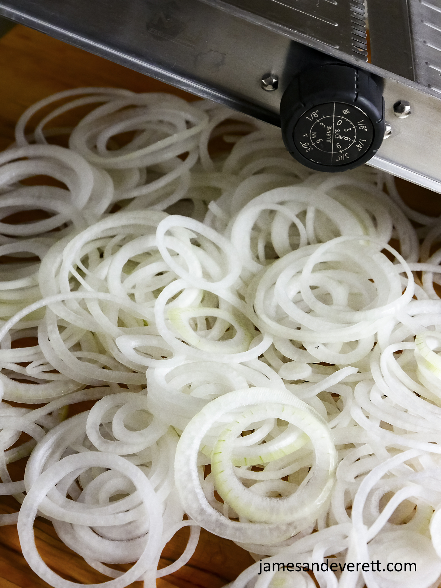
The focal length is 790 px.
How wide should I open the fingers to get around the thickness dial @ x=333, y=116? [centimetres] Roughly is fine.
About 4 centimetres.
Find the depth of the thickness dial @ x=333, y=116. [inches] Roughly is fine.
About 12 inches.
